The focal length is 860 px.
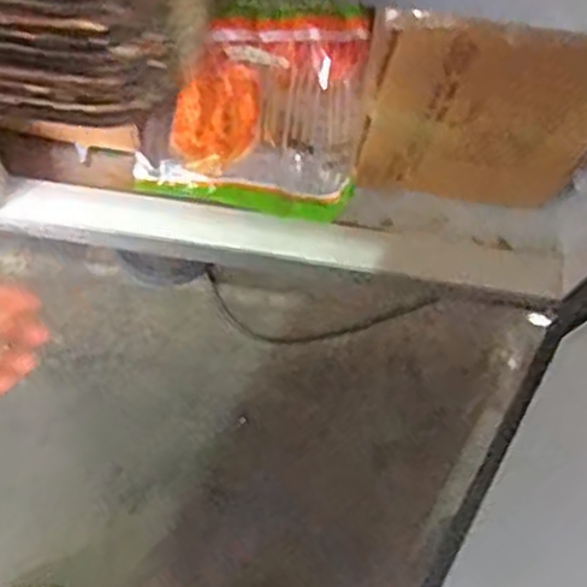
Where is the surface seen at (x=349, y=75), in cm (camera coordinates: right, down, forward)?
(6.5, -25.7, 102.5)

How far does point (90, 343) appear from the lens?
1121 mm

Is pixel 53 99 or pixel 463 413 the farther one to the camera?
pixel 463 413

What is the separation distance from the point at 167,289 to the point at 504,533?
0.54m

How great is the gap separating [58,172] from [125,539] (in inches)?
18.15

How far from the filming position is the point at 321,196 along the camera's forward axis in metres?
0.98

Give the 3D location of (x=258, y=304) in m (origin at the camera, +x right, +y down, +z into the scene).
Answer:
(-0.049, 0.015, 1.179)

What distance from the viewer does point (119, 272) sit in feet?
3.86

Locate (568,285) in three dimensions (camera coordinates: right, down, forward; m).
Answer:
(0.306, -0.009, 1.001)

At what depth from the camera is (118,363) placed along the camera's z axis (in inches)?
43.93

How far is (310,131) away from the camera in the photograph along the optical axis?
1.02 m

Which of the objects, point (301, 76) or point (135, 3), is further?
point (301, 76)

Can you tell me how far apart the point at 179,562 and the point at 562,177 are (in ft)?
2.07

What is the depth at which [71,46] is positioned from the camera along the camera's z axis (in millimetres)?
294

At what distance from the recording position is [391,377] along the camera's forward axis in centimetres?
113.0

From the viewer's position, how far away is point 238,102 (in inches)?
39.24

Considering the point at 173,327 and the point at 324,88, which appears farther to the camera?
the point at 173,327

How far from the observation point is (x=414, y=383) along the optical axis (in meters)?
1.12

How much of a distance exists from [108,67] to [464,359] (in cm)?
91.0

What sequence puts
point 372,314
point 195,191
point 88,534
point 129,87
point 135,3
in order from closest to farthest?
point 135,3 → point 129,87 → point 195,191 → point 88,534 → point 372,314

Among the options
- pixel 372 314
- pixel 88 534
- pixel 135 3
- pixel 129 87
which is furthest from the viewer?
pixel 372 314

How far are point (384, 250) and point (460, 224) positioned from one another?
9.0 centimetres

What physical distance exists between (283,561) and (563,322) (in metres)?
0.44
